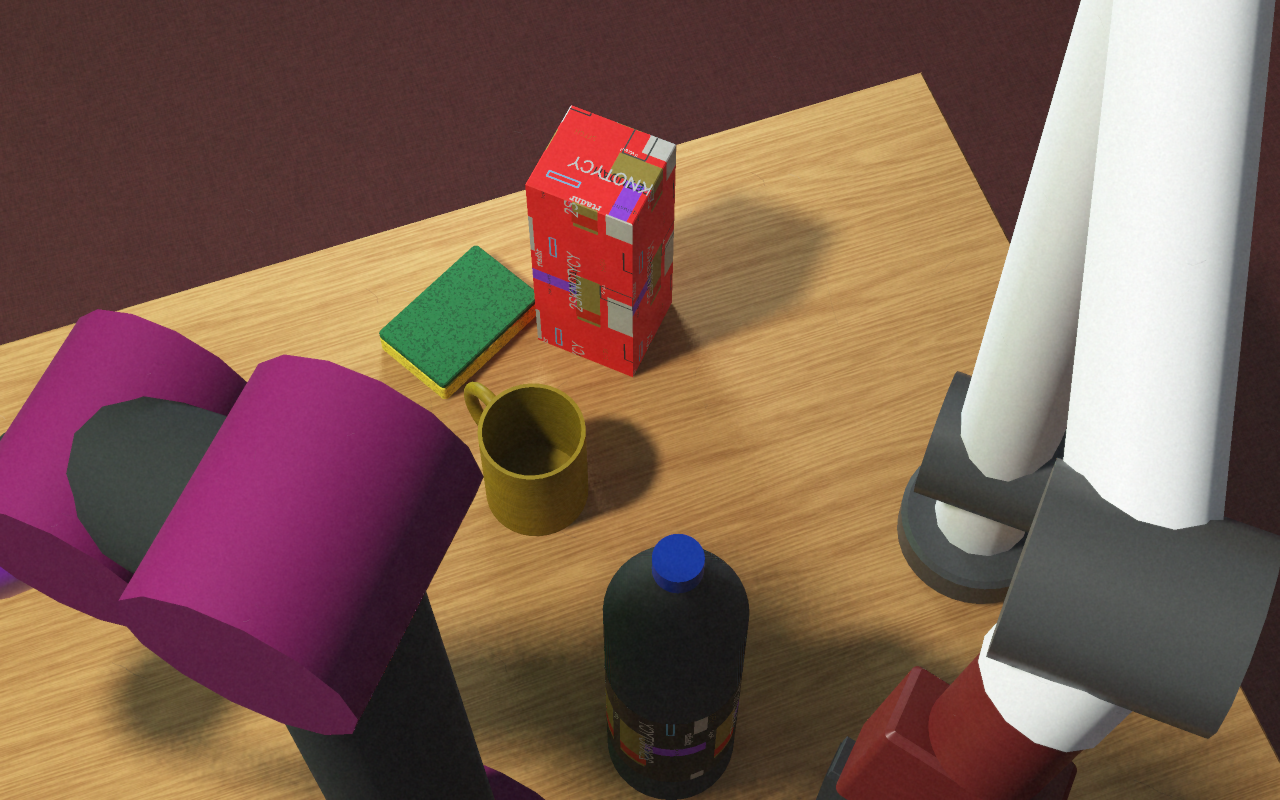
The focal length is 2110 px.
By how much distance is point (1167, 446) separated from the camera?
842 millimetres

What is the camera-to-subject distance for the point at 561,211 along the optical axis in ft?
4.734

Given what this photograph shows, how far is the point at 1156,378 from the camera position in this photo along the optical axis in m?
0.845

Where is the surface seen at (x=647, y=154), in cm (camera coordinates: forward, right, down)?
(144.5, 0.5, -16.8)

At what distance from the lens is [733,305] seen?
1.636 meters

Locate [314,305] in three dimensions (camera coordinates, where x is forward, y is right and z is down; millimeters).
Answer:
(1636, -252, -73)

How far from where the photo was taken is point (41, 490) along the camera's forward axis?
3.098 feet

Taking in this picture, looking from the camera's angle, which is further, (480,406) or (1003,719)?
(480,406)

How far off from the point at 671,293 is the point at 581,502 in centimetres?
18.9

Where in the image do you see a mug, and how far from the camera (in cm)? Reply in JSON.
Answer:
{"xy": [532, 447], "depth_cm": 157.3}

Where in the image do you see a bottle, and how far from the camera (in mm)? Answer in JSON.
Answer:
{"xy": [673, 667], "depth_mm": 1240}

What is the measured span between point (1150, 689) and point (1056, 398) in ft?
1.545

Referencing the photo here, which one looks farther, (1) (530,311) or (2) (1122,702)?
(1) (530,311)

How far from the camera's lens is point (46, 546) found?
955 mm

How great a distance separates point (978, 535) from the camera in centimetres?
147.2

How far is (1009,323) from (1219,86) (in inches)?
15.31

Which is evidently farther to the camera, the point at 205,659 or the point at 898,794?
the point at 898,794

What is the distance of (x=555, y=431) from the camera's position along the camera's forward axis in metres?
1.548

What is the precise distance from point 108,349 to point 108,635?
1.893 ft
